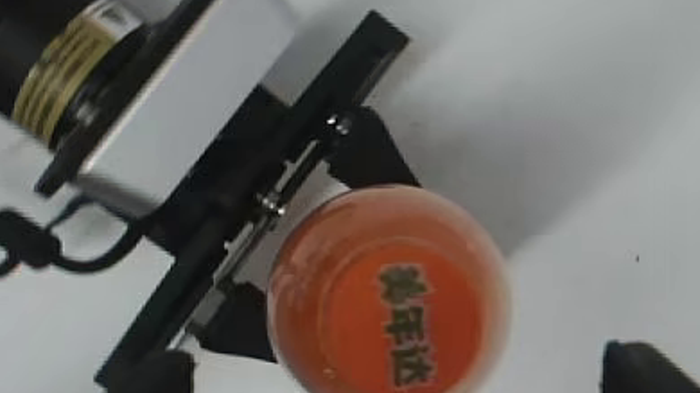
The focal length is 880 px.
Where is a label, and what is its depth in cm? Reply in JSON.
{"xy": [72, 56], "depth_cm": 28.1}
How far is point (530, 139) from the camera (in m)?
0.397
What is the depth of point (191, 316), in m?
0.303
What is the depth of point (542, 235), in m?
0.396
